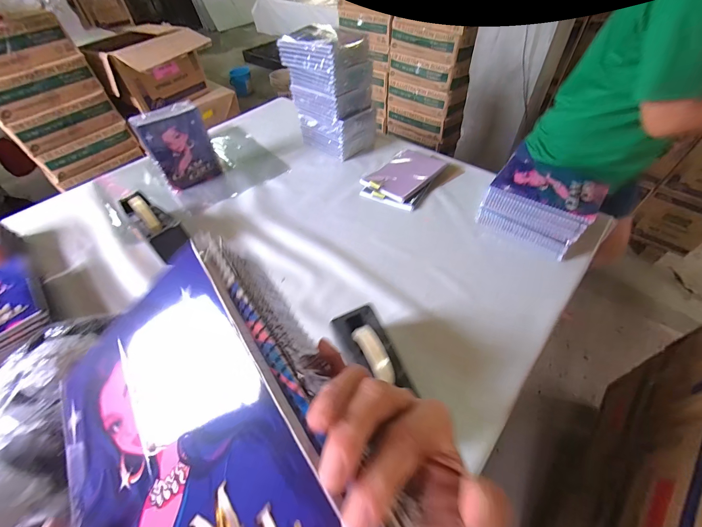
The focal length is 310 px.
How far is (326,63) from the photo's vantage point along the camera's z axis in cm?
76.0

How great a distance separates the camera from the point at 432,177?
2.709 feet

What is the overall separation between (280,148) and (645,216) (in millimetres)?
1716

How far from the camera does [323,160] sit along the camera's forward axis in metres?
0.95

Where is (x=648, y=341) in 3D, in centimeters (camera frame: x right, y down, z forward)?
(128.6, 33.5, 131.9)

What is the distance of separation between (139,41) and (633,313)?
2.49m

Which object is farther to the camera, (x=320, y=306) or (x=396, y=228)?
(x=396, y=228)

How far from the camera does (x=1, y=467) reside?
15.31 inches

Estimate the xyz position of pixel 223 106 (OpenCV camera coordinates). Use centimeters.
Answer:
(-68.7, -84.6, 165.1)

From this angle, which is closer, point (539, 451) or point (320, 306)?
point (320, 306)

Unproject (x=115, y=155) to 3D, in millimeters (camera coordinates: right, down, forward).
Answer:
(-1116, -512, 1445)

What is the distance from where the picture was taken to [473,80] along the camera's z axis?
126.1 cm

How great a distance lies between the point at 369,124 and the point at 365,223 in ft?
1.26

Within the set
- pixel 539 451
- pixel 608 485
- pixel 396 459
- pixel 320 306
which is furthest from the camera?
pixel 539 451

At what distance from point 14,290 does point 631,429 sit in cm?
147.4

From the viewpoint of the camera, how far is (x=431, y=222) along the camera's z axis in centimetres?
73.9

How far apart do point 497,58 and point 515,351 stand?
1157 mm

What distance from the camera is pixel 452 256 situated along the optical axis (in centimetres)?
67.2

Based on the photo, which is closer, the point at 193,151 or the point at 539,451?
the point at 193,151

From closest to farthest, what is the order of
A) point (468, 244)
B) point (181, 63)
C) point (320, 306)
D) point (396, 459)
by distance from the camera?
1. point (396, 459)
2. point (320, 306)
3. point (468, 244)
4. point (181, 63)

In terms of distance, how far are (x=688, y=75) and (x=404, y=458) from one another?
2.869ft

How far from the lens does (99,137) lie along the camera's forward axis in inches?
54.46

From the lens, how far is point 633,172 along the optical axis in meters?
0.77
